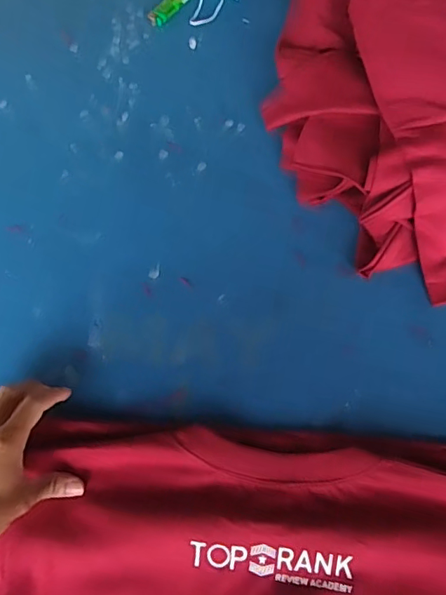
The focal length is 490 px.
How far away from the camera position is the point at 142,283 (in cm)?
52.3

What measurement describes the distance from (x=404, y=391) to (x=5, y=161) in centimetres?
52.3

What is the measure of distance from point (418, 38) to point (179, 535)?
53.7 centimetres

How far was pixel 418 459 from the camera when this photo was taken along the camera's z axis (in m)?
0.430

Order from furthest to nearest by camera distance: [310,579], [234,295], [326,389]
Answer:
1. [234,295]
2. [326,389]
3. [310,579]

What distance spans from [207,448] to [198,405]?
0.043 metres

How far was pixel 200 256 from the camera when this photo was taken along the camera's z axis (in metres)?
0.527

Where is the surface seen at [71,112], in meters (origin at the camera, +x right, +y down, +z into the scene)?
(-0.189, -0.232, 0.616)

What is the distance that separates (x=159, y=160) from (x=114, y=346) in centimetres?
23.1

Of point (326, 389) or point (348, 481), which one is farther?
point (326, 389)

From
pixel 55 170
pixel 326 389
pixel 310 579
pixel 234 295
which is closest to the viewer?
pixel 310 579

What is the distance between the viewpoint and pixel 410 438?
44.4cm

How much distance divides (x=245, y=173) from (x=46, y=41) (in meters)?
0.356

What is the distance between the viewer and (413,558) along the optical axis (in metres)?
0.395

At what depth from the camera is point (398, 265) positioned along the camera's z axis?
1.608 feet

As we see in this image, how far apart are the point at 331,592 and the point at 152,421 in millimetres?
209

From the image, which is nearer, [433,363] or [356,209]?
[433,363]

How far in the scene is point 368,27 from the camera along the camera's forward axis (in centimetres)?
51.9

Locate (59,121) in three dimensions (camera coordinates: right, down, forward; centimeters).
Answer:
(-20.3, -22.0, 61.5)

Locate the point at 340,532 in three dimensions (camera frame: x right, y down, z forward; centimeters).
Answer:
(9.8, 19.5, 40.3)

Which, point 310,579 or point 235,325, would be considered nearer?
point 310,579

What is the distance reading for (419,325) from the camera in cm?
47.2

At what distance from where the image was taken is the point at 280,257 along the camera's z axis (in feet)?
1.682
